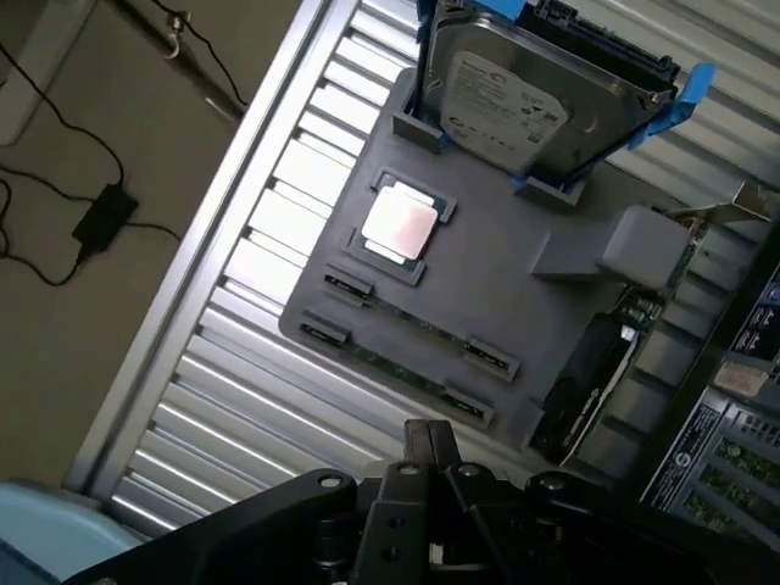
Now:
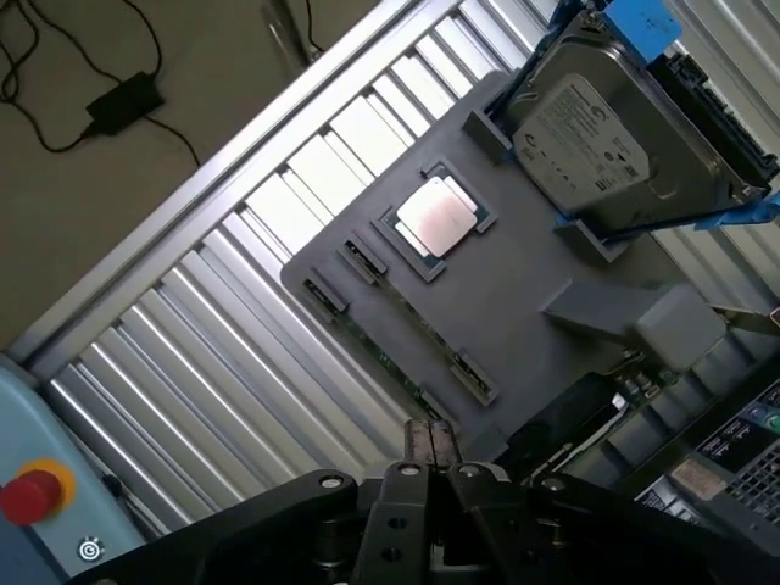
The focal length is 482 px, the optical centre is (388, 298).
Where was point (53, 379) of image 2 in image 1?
[113, 495]
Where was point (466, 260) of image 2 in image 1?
[442, 251]
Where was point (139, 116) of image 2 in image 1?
[121, 224]
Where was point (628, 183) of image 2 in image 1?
[554, 129]
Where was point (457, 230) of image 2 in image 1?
[424, 228]
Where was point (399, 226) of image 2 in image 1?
[368, 244]
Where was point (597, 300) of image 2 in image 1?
[572, 245]
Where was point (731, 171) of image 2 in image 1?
[633, 86]
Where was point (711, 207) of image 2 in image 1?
[633, 124]
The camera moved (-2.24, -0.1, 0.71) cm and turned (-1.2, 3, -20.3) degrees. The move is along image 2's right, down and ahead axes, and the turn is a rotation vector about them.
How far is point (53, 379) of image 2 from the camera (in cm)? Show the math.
In image 1: (113, 495)
Lens distortion: small
With the camera's turn undone = (113, 495) rotated by (1.2, -3, 20.3) degrees = (29, 375)
Parallax in x = 29 - 53 = -24 px
Pixels from centre = 29 - 388 = -359 px
Depth = (focal length × move right - pixels from centre × move ahead) / parallax = (482 × (-2.24) - (-359) × 0.71) / (-24) = (-1079.68 - (-254.89)) / (-24) = -824.79 / (-24) = 34.4 cm
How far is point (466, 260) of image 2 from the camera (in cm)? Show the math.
In image 1: (442, 251)
Lens distortion: small
With the camera's turn undone = (442, 251) rotated by (1.2, -3, 20.3) degrees = (432, 258)
Parallax in x = 432 - 466 = -34 px
Pixels from centre = 432 - 388 = 44 px
Depth = (focal length × move right - pixels from centre × move ahead) / parallax = (482 × (-2.24) - 44 × 0.71) / (-34) = (-1079.68 - 31.24) / (-34) = -1110.92 / (-34) = 32.7 cm
